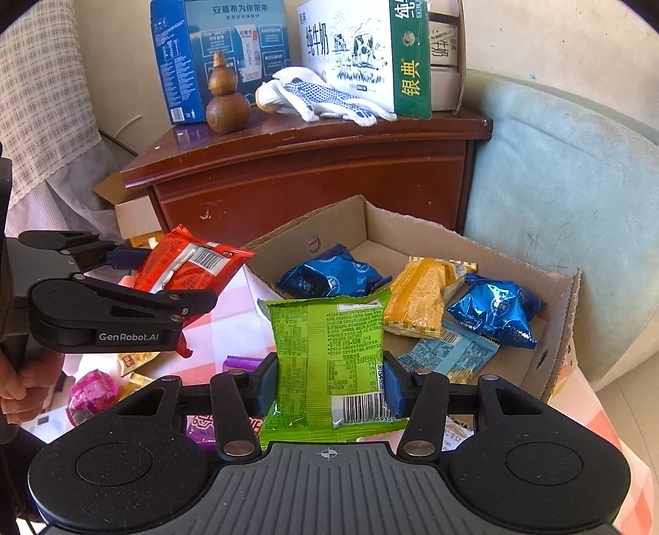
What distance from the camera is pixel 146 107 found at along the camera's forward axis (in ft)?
1.85

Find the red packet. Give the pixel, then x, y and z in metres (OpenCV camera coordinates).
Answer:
(185, 268), at (-0.107, -0.012, 0.210)

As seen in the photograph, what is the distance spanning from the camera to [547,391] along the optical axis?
0.14 m

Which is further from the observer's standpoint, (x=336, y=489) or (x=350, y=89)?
(x=350, y=89)

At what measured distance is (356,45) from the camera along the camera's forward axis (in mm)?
323

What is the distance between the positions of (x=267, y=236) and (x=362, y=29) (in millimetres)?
299

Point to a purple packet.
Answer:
[240,364]

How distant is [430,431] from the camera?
0.06 metres

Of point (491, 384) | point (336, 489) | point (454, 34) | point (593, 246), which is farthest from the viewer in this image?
point (454, 34)

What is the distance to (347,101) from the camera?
324 mm

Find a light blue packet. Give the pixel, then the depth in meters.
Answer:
[449, 351], 0.247 meters

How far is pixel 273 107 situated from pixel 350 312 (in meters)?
0.37

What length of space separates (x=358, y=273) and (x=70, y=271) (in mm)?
239

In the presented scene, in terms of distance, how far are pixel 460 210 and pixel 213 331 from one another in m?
0.39

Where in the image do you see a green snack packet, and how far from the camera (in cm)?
[327, 357], 12.9 cm

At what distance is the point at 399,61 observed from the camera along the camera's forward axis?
0.888 feet

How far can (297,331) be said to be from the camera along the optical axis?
5.42 inches

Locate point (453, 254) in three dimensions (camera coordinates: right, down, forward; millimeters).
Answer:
(142, -35, 334)

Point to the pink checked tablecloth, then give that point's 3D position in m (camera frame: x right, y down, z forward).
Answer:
(242, 312), at (-0.100, 0.032, 0.343)

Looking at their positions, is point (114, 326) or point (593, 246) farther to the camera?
point (593, 246)

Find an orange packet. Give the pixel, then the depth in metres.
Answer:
(420, 294), 0.272 metres

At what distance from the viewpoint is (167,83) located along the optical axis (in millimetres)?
407

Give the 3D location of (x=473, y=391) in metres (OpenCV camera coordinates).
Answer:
(0.044, 0.033, 0.083)
